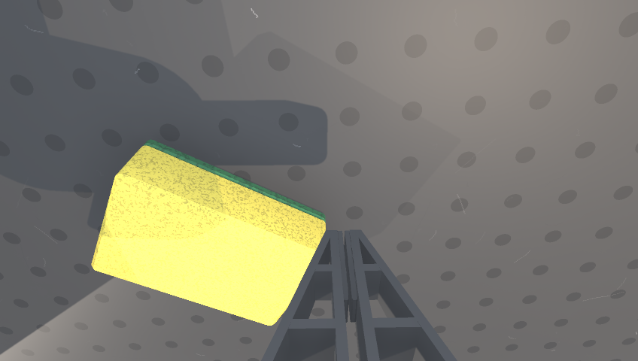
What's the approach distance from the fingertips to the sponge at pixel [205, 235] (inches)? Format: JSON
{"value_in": 1.2}
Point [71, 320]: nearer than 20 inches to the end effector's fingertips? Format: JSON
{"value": true}
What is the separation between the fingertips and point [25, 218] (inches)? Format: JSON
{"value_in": 8.5}
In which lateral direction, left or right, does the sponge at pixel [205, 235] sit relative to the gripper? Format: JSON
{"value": "left"}
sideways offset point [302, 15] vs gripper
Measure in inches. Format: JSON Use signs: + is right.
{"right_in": -0.7}
